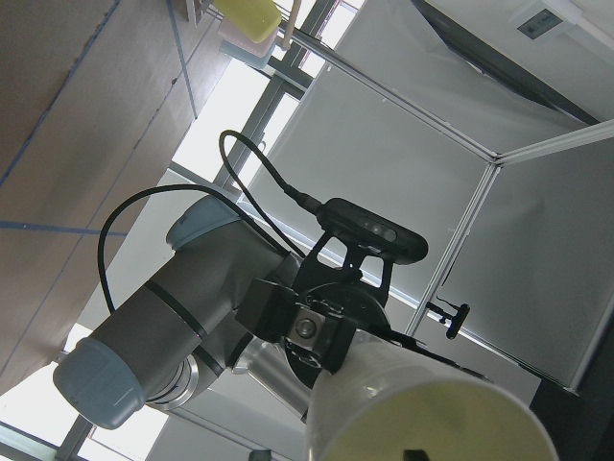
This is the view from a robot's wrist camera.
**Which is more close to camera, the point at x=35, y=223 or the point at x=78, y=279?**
The point at x=35, y=223

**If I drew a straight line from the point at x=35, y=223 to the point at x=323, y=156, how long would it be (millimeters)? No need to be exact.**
2168 millimeters

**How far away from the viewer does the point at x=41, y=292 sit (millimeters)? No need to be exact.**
845 millimeters

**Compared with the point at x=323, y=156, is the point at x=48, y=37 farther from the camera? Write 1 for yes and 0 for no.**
0

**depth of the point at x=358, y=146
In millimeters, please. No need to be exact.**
2755 millimeters

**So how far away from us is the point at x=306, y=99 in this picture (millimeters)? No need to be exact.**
2713 millimeters

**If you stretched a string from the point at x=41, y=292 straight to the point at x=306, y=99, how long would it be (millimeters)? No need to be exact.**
2143 millimeters

